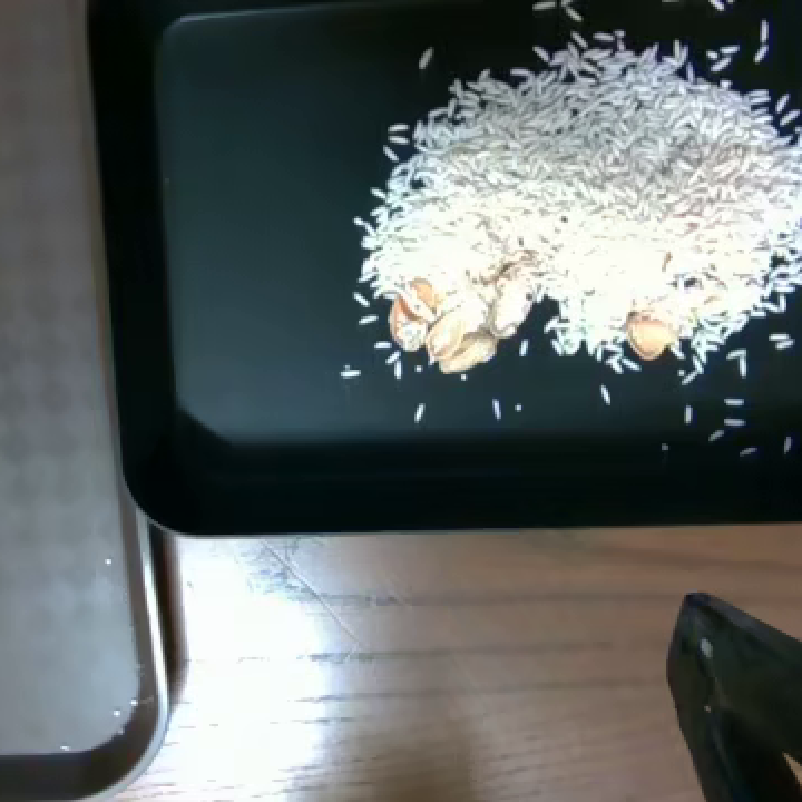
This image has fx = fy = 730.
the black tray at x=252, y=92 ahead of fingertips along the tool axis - 20.3cm.
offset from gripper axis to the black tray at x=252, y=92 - Left 1.8cm, up 6.4cm.
